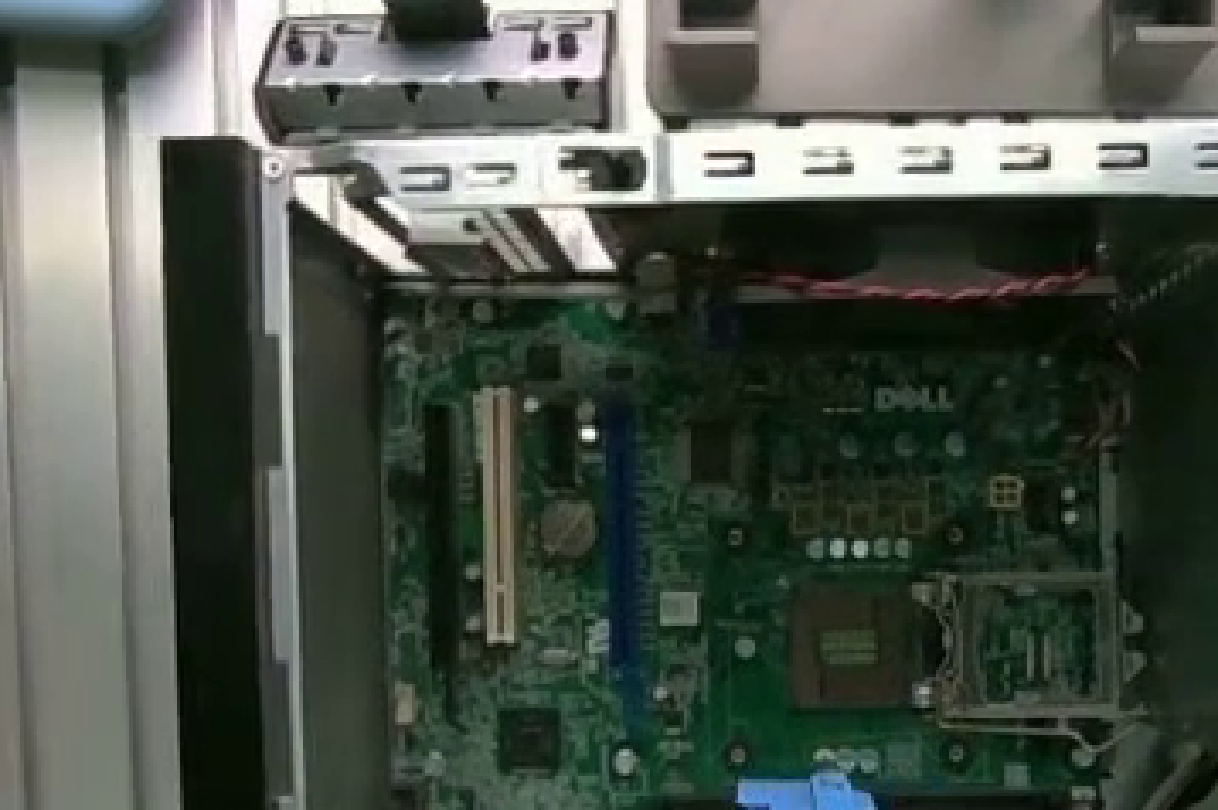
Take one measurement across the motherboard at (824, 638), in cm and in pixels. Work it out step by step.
Real span ≈ 24.6 cm
Opposite edges: (393, 641), (1121, 637)
Span in pixels = √((1121 - 393)² + (641 - 637)²) = 728 px
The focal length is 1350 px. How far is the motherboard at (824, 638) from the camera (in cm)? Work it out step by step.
Depth = focal length × real span / span in pixels = 1350 × 24.6 / 728 = 45.6 cm
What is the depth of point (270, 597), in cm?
31.0
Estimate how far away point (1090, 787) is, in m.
0.461
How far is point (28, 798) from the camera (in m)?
0.486
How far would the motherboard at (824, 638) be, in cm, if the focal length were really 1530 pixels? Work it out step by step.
Depth = focal length × real span / span in pixels = 1530 × 24.6 / 728 = 51.7 cm
